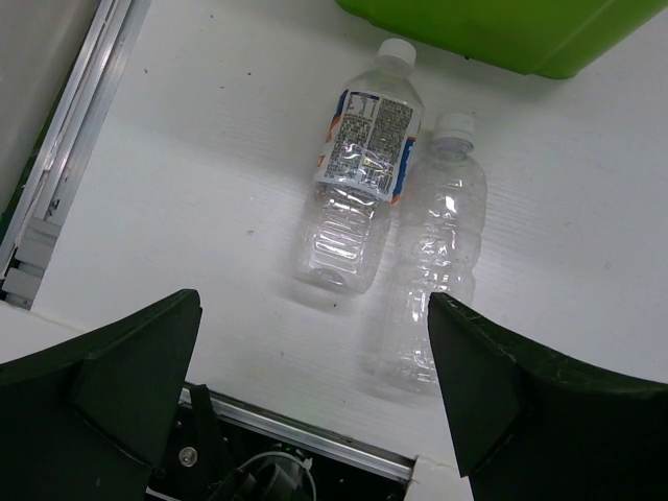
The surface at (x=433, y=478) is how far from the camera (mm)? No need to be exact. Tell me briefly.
Roughly 329 mm.
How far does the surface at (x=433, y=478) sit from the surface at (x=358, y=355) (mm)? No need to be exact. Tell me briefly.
roughly 115 mm
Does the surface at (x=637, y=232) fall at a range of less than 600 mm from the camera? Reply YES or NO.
YES
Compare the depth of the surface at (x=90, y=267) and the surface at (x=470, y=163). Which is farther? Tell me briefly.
The surface at (x=90, y=267), by depth.
